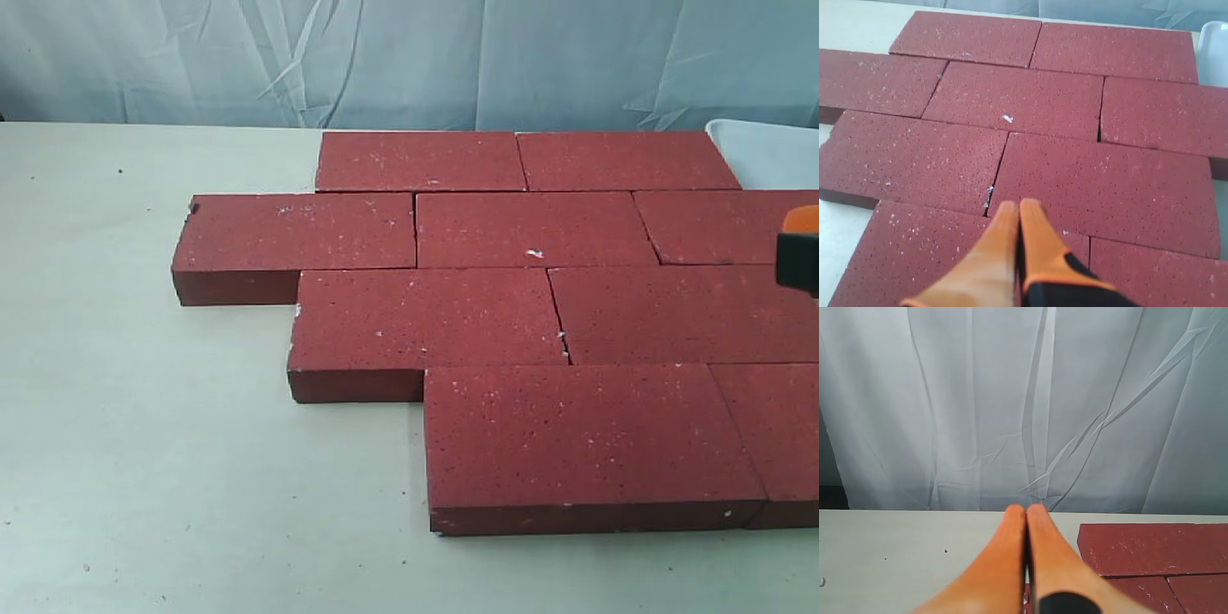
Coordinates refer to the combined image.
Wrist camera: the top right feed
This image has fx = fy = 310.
Tell me the along-axis distance from the gripper's tips to the red bricks at (x=1043, y=102). Answer in a sentence.
Along the gripper's pointing direction, the red bricks at (x=1043, y=102) lies ahead of the fingertips by 32.3 centimetres.
I need the approach-axis distance from the fingertips to the white chip at (x=1007, y=118). Answer in a sentence.
For the fingertips to be even with the white chip at (x=1007, y=118), the arm must advance 30.4 centimetres.
Which way should I jog the tool to line it up with the red bricks at (x=1043, y=102), left or right? Answer in a sentence.
To reach the red bricks at (x=1043, y=102), the hand has to go right.
How much do the fingers need to go left or right to get in line with the white chip at (x=1007, y=118)? Answer in a sentence.
The off-center distance of the white chip at (x=1007, y=118) from the gripper centerline is 1.7 centimetres to the left.
